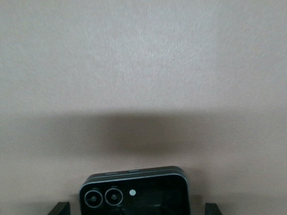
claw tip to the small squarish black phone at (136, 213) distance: 21 mm
